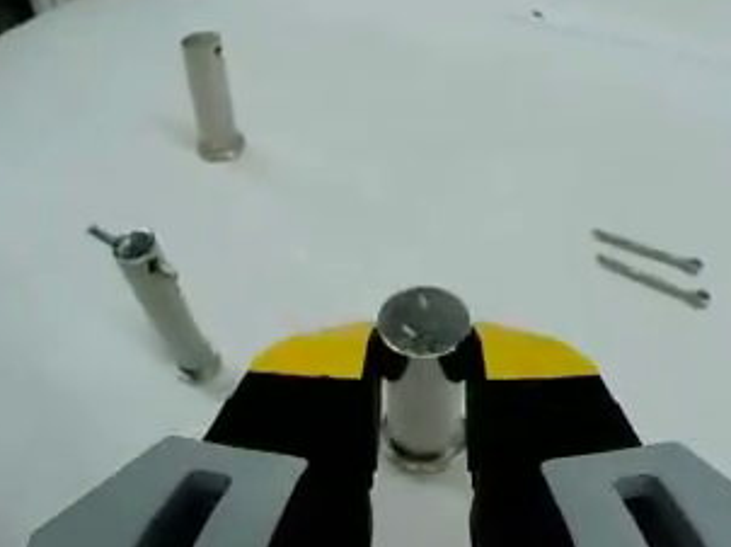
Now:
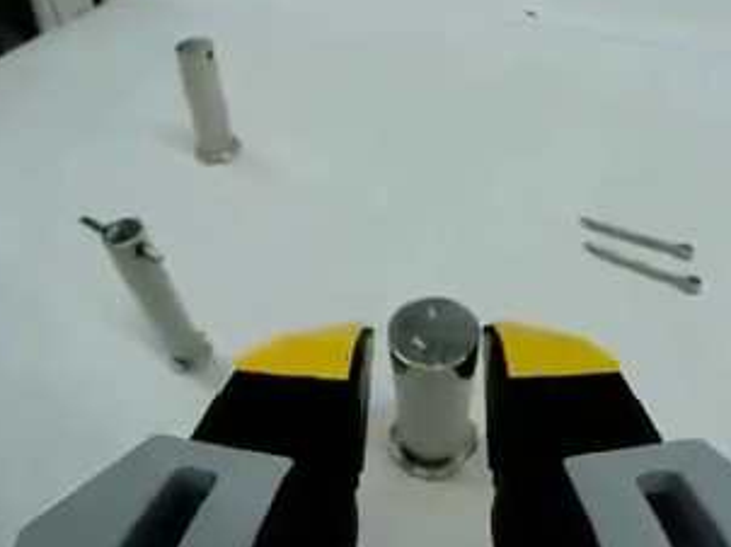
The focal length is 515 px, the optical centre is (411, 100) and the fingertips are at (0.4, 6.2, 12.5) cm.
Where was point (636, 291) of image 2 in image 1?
[645, 304]
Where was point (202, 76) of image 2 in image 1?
[208, 71]
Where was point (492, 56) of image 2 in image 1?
[499, 58]
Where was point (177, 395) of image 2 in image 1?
[184, 403]
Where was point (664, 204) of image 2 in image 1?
[669, 212]
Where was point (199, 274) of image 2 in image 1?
[203, 274]
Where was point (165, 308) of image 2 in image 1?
[176, 321]
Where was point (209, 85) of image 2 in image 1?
[215, 81]
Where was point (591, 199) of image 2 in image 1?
[602, 210]
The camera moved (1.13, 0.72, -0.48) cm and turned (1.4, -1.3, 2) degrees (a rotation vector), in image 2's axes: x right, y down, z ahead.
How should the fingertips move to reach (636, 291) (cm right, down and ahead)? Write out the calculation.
In image 1: (645, 304)
Lens distortion: too large to triangulate
Depth by eye: about 17.7 cm
Right of the camera: about 8.7 cm
Down from the camera: about 7.4 cm
Offset = (right, down, depth) - fingertips = (8.7, 7.4, 17.7) - (0.4, 6.2, 12.5) = (8.3, 1.2, 5.2) cm
Would closing now pinch that exact spot? no
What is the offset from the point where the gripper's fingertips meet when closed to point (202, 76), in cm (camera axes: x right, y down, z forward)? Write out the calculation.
In image 1: (208, 71)
Lens distortion: too large to triangulate
Depth by eye: about 23.8 cm
Right of the camera: about -10.3 cm
Down from the camera: about -1.2 cm
Offset = (right, down, depth) - fingertips = (-10.3, -1.2, 23.8) - (0.4, 6.2, 12.5) = (-10.7, -7.4, 11.3) cm
Would closing now pinch that exact spot? no
